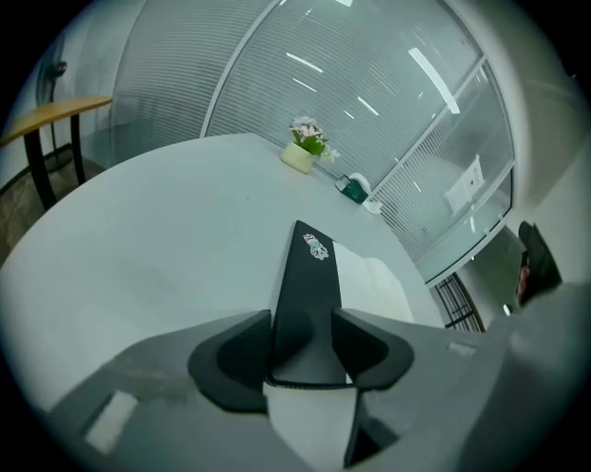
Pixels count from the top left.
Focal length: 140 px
So how far is the spot at pixel [280, 111] from the spot at pixel [389, 175]?
Options: 134.4 centimeters | 72.2 centimeters

72.2 centimeters

So how far is the spot at pixel [416, 239] from the spot at pixel [404, 194]?
Options: 54.6 centimeters | 34.2 centimeters

54.6 centimeters

So how far is the spot at pixel [321, 259] from the spot at pixel [235, 261]?
Options: 10.9 centimeters | 7.0 centimeters

10.9 centimeters

